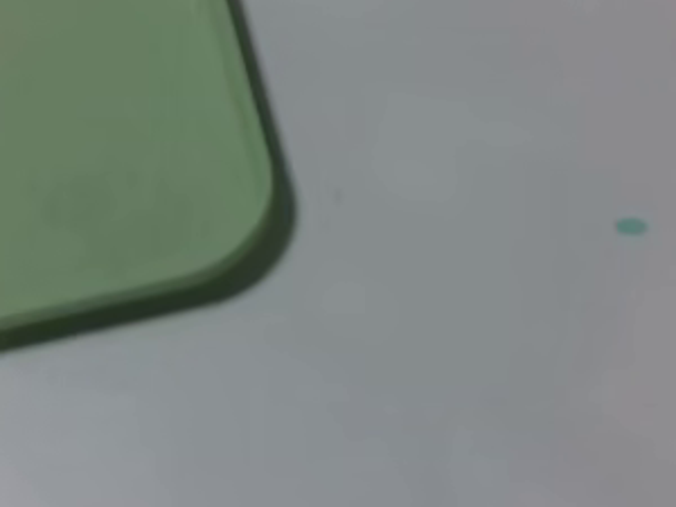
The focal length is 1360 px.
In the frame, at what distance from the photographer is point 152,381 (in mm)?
391

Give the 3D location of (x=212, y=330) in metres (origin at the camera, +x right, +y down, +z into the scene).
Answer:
(-0.037, 0.022, 0.398)

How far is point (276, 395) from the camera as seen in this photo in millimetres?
388

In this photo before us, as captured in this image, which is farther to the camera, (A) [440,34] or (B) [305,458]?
(A) [440,34]

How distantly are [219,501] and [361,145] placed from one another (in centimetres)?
12.2

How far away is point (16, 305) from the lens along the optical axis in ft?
1.318

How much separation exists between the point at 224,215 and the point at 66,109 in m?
0.068

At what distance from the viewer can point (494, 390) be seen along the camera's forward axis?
1.269 feet

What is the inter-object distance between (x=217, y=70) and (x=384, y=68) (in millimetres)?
54

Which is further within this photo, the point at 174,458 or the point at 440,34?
the point at 440,34

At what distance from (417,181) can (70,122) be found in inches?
4.42

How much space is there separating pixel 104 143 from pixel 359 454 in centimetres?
13.0

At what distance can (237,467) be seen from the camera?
37.8 centimetres

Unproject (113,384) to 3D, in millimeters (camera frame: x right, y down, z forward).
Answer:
(-64, 38, 391)

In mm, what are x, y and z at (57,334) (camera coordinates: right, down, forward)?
(-83, 24, 399)

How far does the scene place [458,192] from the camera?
41.9cm

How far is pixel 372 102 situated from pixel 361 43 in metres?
0.024

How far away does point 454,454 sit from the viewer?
0.378 m

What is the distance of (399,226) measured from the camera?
41.4 cm

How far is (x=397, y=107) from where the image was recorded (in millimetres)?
435
